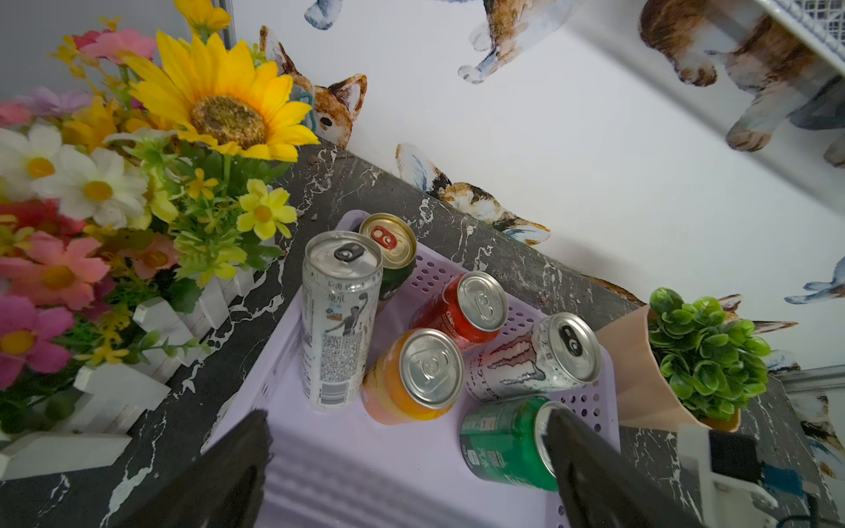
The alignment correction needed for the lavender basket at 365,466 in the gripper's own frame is 0.04m to the left and 0.18m down.
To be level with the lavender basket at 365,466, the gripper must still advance 0.09m.
